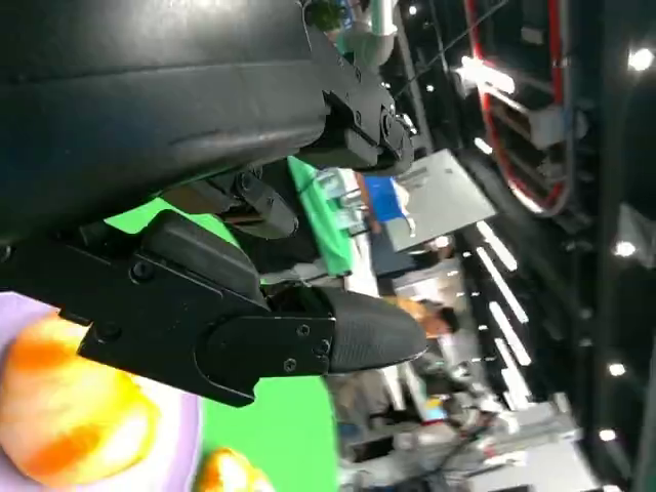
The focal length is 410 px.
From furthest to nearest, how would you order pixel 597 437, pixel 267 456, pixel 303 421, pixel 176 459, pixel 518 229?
pixel 518 229
pixel 597 437
pixel 303 421
pixel 267 456
pixel 176 459

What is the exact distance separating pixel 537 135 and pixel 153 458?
15.910 feet

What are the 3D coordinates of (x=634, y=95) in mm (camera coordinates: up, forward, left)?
(1220, 3191, -2410)

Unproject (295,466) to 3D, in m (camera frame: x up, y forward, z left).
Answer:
(-0.283, 0.515, 0.049)

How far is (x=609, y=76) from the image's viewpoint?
339.4cm

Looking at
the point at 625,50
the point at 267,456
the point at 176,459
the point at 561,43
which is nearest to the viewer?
the point at 176,459

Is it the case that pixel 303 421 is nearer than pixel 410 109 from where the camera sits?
Yes

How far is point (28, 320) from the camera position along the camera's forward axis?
0.231 metres

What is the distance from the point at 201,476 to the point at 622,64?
13.648ft

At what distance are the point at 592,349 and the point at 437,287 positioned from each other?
1.938m

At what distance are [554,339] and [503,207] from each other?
6.357ft

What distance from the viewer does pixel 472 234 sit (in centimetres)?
571.2

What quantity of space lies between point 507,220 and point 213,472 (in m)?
6.032

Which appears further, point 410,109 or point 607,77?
point 410,109

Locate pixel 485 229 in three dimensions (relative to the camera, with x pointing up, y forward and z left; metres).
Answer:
(0.262, 5.681, -2.135)

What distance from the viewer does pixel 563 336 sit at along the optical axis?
5.242m

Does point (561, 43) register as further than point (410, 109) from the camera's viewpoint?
No

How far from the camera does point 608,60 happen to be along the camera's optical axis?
3.360m

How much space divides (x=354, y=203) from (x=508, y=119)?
504.1cm

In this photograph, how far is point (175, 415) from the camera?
313 millimetres

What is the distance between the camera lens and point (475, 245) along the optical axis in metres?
5.687

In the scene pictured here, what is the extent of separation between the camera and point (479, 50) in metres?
5.417

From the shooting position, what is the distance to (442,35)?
19.149 ft
